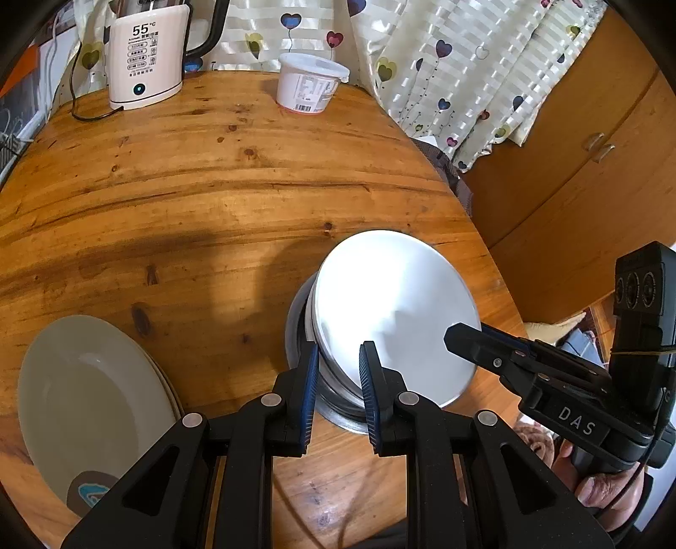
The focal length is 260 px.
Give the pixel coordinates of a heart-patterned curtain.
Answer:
(464, 71)

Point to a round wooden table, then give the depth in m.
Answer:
(237, 202), 0.235 m

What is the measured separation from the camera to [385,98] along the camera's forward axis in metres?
0.604

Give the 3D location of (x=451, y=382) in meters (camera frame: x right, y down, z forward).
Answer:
(0.071, 0.061, 0.140)

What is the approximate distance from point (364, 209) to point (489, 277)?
204mm

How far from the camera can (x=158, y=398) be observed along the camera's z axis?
0.114 metres

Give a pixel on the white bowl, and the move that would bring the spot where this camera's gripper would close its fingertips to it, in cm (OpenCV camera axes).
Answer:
(392, 312), offset (4.1, -1.3, 5.2)

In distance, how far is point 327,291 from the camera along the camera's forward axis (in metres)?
0.144

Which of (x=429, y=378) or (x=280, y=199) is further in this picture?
(x=280, y=199)

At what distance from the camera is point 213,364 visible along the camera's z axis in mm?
165

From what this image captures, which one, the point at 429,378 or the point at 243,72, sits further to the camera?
the point at 243,72

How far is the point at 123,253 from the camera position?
6.69 inches

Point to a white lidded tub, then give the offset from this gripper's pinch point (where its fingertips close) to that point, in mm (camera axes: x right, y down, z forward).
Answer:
[310,85], offset (-38, -333, 176)

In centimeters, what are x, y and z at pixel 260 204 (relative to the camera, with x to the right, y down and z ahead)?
(-7.6, -7.8, 24.3)

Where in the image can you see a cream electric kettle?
(145, 58)

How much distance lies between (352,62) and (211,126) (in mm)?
449

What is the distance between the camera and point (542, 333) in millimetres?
737

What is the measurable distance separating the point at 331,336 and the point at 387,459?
0.129 meters

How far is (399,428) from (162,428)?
0.434 ft

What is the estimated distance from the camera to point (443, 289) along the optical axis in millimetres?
174

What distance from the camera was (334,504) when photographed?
0.467ft

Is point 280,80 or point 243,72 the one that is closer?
point 280,80

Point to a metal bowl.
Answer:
(295,338)
